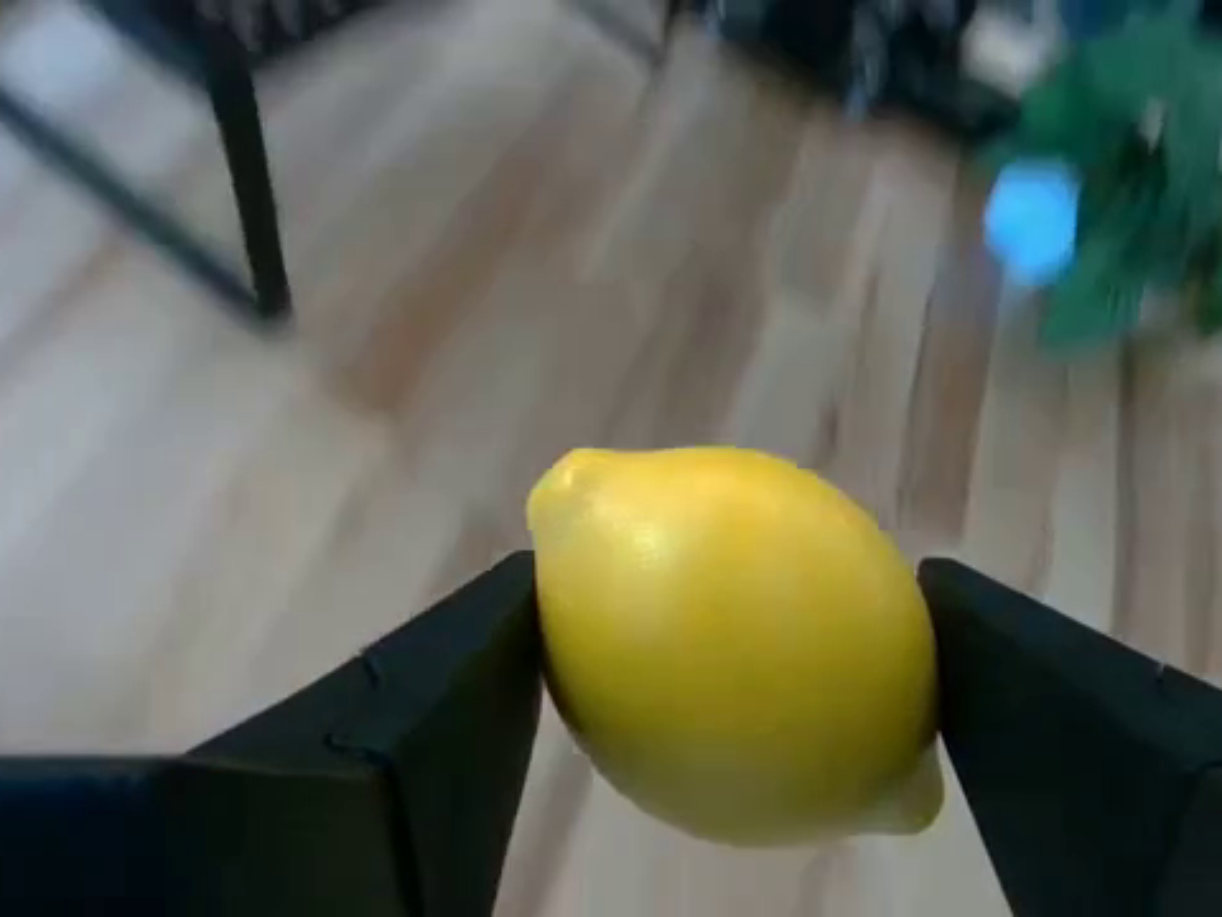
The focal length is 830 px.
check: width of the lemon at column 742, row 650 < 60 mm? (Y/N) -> Y
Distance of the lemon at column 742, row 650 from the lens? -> 81 mm
